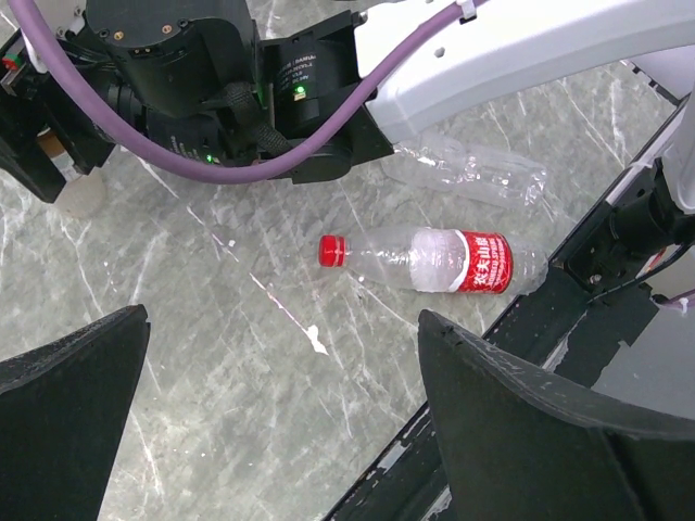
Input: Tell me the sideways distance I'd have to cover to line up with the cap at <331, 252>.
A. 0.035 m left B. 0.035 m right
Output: B
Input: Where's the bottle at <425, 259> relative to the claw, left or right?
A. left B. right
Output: B
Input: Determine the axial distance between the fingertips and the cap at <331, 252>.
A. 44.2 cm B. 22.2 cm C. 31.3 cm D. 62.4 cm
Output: B
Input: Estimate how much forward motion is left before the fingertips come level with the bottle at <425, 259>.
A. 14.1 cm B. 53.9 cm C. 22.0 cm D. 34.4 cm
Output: C
